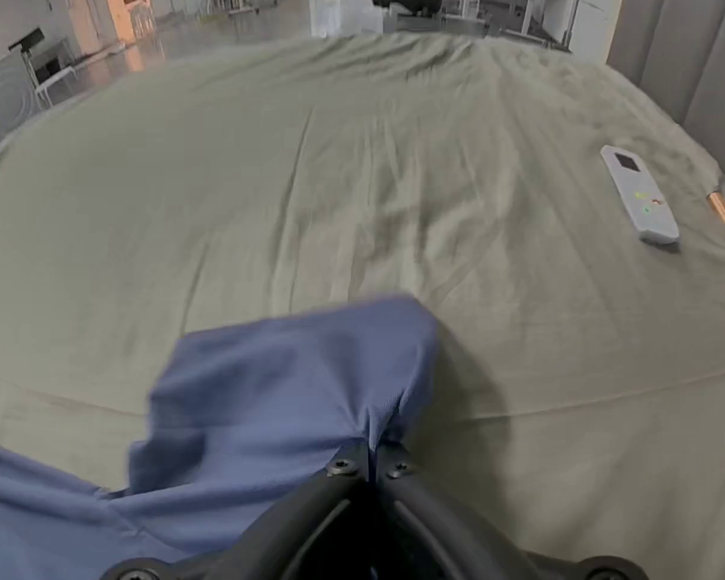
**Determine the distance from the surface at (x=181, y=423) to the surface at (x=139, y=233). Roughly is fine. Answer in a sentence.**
Taking depth into account, the surface at (x=181, y=423) and the surface at (x=139, y=233) are 186 mm apart.

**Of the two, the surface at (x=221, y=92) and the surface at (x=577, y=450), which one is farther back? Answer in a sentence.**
As for the surface at (x=221, y=92) and the surface at (x=577, y=450), the farther away is the surface at (x=221, y=92).

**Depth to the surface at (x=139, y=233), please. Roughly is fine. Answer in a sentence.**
In this image, the depth of the surface at (x=139, y=233) is roughly 257 mm.

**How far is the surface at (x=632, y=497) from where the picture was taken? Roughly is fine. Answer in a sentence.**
In this image, the depth of the surface at (x=632, y=497) is roughly 127 mm.

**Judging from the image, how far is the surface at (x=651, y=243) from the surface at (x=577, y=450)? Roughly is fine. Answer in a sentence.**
Between the surface at (x=651, y=243) and the surface at (x=577, y=450), the distance is 209 mm.

